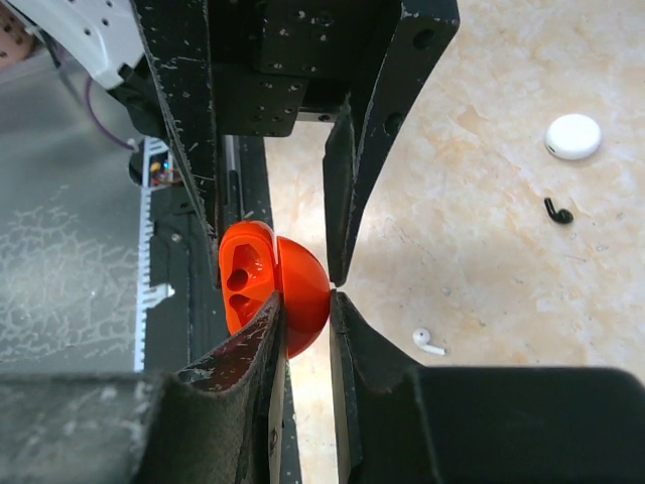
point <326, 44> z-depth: 14.3 centimetres.
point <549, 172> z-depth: 39.9 centimetres.
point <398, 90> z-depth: 14.0 centimetres.
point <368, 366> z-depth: 7.9 centimetres.
